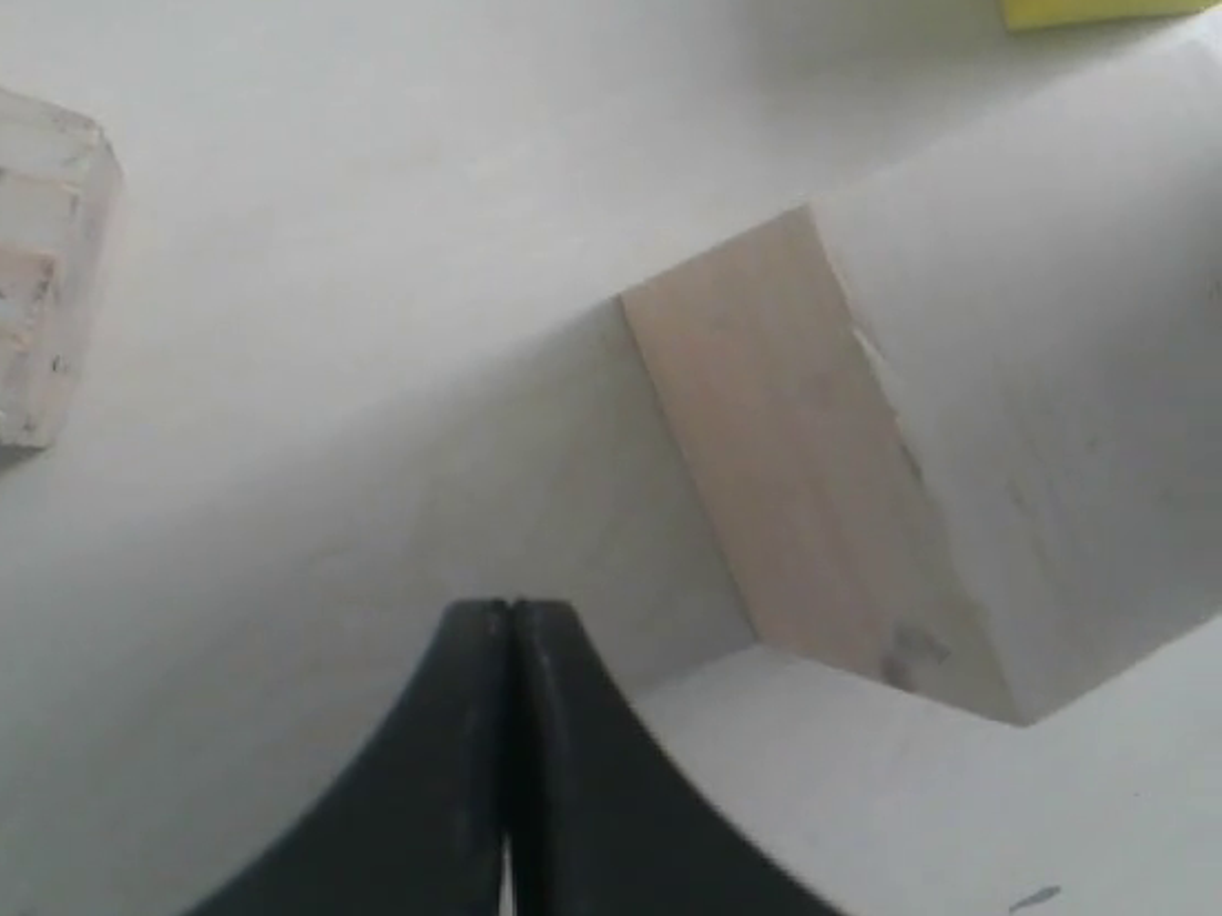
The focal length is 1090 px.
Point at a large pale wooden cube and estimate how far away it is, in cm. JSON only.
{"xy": [939, 384], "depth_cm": 15.4}
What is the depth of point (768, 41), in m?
0.243
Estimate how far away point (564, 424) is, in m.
0.224
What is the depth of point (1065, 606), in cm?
15.6
